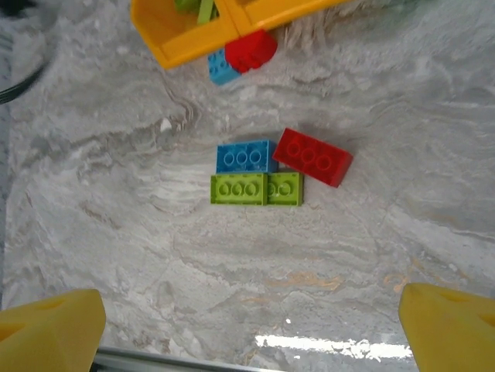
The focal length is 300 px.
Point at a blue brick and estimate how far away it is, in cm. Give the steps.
Location: (244, 156)
Endpoints: (246, 142), (247, 172)
Size in pixels = √((247 − 246)² + (172 − 142)²) = 30 px
Actual size ≈ 3.1 cm
Depth = focal length × actual size / size in pixels = 300 × 3.1 / 30 = 31.0 cm
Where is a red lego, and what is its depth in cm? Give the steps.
Location: (312, 156)
Endpoints: (279, 141), (346, 172)
Size in pixels = √((346 − 279)² + (172 − 141)²) = 74 px
Actual size ≈ 6.7 cm
Depth = focal length × actual size / size in pixels = 300 × 6.7 / 74 = 27.2 cm
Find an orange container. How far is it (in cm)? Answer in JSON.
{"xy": [172, 34], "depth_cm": 38.1}
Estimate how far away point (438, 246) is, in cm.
22.6
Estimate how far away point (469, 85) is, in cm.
22.6
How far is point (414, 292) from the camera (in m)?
0.087
